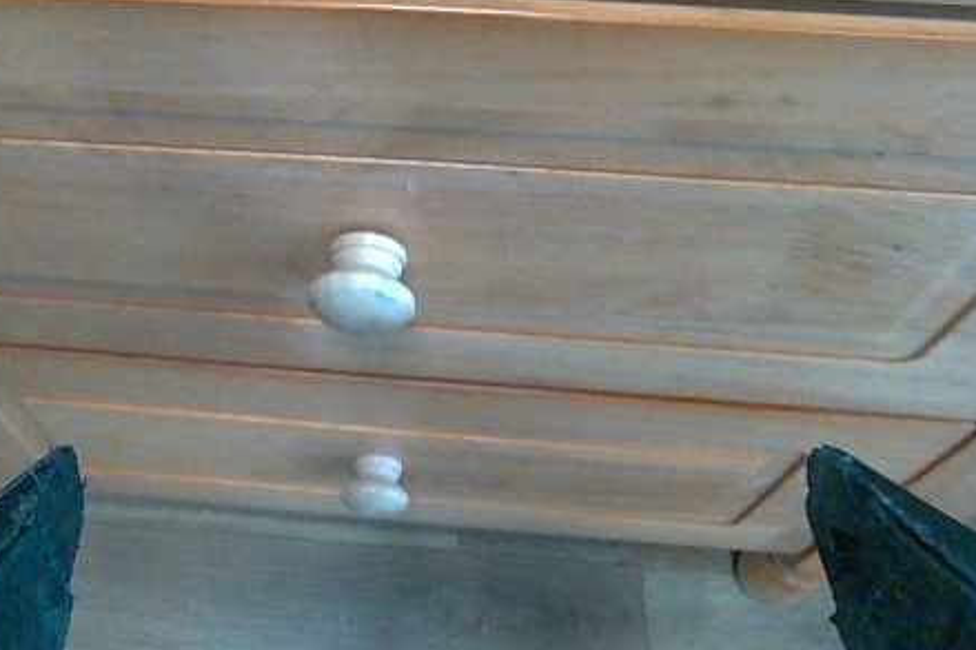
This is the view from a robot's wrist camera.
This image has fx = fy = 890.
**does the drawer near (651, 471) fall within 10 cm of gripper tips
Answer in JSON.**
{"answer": false}

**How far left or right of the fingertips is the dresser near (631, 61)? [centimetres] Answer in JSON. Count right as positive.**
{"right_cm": 4.0}

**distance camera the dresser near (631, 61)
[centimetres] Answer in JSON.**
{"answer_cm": 15.5}

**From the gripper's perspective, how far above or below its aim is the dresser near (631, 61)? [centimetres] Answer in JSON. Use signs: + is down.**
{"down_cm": -2.4}

